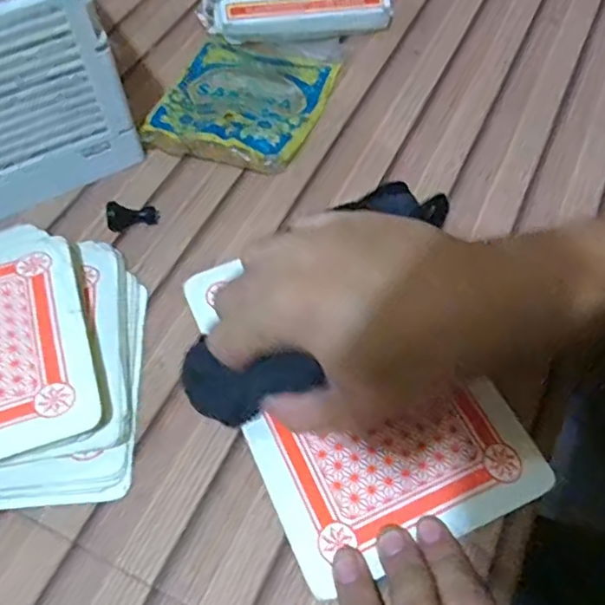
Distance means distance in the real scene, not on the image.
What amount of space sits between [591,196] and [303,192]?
0.566ft

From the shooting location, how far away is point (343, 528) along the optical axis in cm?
28.0

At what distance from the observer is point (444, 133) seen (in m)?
0.427

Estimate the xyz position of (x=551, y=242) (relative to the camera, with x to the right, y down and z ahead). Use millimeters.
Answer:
(108, -26, 271)

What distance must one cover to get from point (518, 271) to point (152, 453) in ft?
0.621

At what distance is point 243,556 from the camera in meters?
0.277

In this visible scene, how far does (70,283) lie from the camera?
33.3 centimetres

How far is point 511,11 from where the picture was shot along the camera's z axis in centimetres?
48.7

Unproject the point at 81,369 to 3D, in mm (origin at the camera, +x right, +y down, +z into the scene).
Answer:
(-108, 33, 306)

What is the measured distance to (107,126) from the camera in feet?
1.248

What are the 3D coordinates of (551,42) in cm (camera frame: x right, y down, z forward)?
(18.8, -19.5, 47.2)

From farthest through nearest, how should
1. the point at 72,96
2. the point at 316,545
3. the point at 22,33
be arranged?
1. the point at 72,96
2. the point at 22,33
3. the point at 316,545

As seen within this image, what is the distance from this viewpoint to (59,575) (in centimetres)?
27.7

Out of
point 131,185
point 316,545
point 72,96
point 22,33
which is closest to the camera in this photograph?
point 316,545

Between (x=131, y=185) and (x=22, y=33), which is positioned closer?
(x=22, y=33)

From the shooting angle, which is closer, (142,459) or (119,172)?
(142,459)

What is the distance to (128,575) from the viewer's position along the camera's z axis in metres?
0.274

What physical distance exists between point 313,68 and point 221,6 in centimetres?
8.4

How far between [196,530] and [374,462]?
0.088 meters

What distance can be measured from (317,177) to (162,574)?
0.241 meters

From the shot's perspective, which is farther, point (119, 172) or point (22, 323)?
point (119, 172)

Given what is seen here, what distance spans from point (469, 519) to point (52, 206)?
304mm

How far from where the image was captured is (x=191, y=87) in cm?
44.9
